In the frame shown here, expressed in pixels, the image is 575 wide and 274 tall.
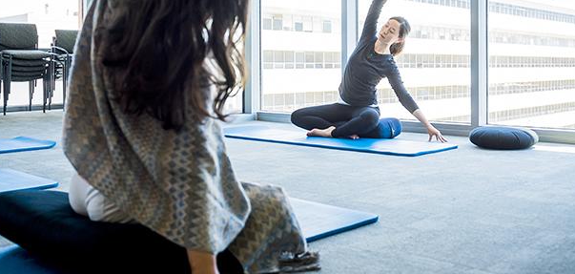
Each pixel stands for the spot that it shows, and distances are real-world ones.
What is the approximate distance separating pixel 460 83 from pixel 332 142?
1357mm

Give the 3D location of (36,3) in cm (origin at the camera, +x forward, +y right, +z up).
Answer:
(744, -285, 152)

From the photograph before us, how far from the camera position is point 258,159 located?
3.68 metres

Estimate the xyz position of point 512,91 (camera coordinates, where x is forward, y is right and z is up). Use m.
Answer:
(4.88, 1.63, 0.33)

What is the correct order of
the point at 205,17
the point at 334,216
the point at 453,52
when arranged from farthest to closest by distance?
the point at 453,52 > the point at 334,216 > the point at 205,17

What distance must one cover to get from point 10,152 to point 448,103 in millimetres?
3156

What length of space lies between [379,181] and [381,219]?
725mm

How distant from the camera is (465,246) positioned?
192 cm

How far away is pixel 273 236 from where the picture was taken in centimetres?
160

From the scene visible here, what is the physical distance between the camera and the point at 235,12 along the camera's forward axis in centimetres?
127

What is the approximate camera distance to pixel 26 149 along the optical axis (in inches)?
154

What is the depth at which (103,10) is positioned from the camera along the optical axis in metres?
1.30

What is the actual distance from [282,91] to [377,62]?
6.51 feet

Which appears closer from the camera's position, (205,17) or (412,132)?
(205,17)

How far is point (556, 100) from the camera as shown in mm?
4667

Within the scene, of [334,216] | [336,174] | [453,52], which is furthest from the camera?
[453,52]

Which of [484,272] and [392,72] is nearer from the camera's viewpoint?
[484,272]

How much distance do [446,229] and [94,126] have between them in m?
1.23

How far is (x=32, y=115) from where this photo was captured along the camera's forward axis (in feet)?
21.9

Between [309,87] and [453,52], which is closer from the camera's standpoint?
[453,52]

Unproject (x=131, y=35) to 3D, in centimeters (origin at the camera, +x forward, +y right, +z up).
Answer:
(124, -29, 19)

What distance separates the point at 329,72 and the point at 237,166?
8.50ft

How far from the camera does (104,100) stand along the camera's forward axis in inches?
50.6
